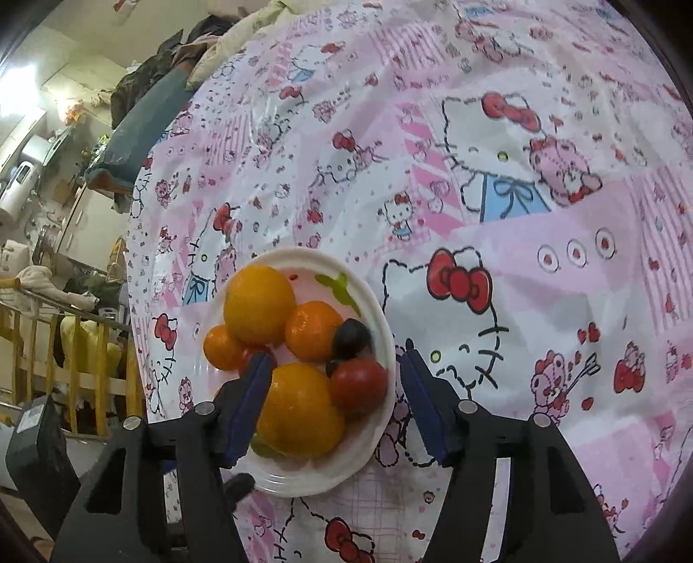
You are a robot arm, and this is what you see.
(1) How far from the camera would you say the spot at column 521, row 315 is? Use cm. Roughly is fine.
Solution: Close to 12 centimetres.
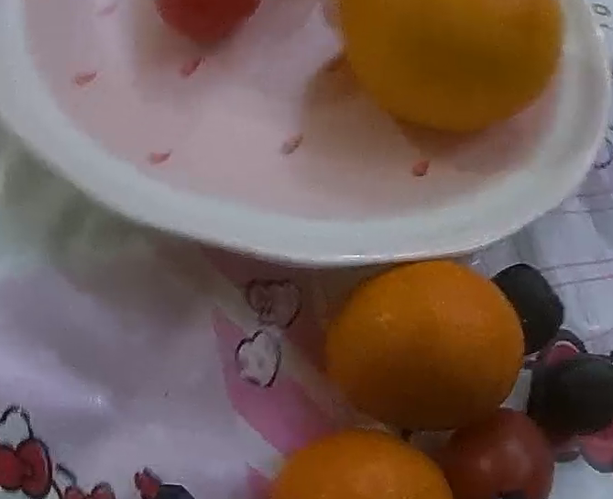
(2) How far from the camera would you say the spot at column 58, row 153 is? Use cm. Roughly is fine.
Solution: Close to 12 centimetres.
